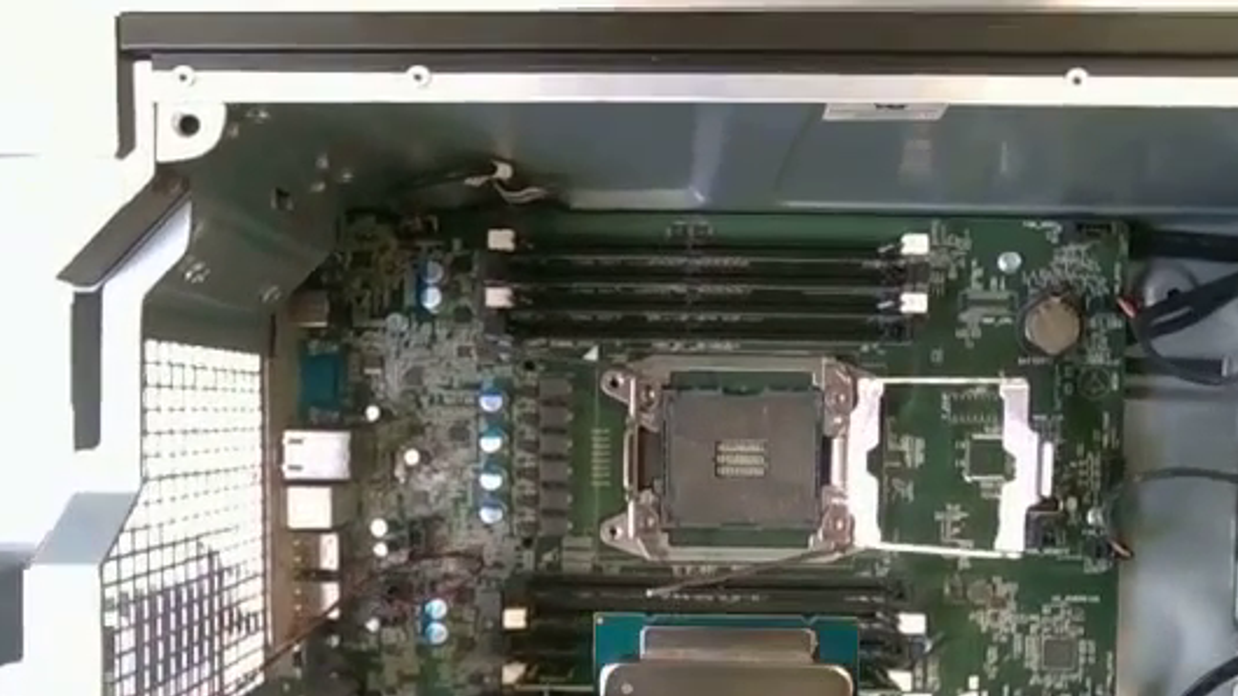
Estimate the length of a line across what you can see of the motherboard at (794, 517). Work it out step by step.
Actual size: about 27.9 cm
Edges: (361, 508), (1101, 524)
Size in the image = sqrt((1101 - 361)^2 + (524 - 508)^2) = 740 px
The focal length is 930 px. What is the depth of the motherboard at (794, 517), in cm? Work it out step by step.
Distance from the camera = focal length * actual size / size in the image = 930 * 27.9 / 740 = 35.1 cm
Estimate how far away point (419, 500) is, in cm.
34.7
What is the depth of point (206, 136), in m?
0.197
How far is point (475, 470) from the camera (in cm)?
34.7
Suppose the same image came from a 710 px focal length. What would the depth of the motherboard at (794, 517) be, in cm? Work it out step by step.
Distance from the camera = focal length * actual size / size in the image = 710 * 27.9 / 740 = 26.8 cm
